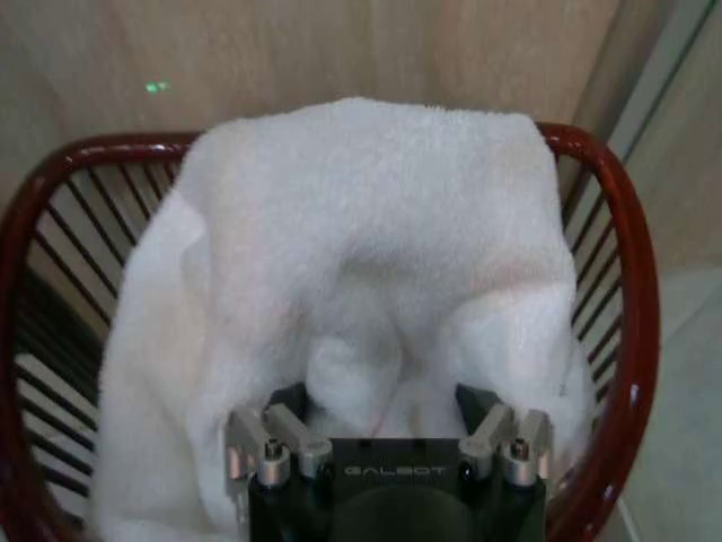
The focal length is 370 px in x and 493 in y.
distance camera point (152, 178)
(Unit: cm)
It's 27 cm away.
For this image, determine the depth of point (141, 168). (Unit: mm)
Its depth is about 263 mm.
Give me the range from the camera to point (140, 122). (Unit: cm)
Estimated at 25 cm.
